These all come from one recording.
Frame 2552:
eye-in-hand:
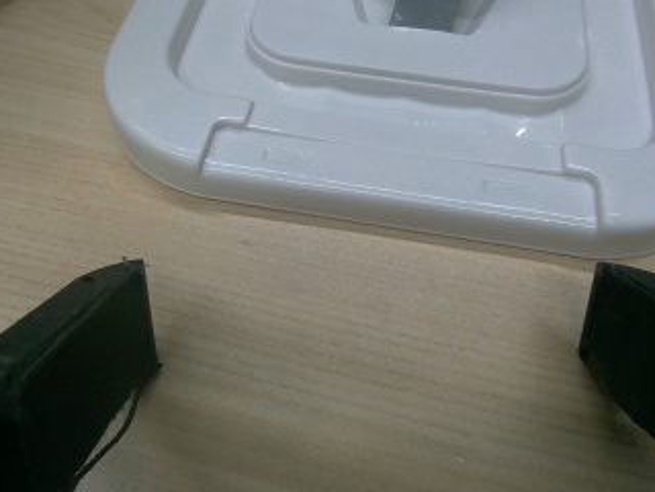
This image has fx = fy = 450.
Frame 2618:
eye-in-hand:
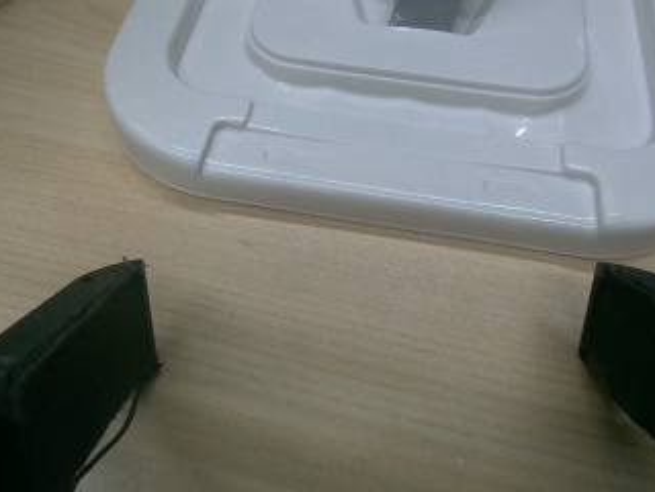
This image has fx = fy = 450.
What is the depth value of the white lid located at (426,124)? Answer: 4.7 in
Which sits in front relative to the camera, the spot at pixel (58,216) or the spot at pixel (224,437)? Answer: The spot at pixel (224,437)
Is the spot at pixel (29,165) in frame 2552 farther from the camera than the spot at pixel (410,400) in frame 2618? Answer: Yes
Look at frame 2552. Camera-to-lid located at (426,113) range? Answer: 4.7 in
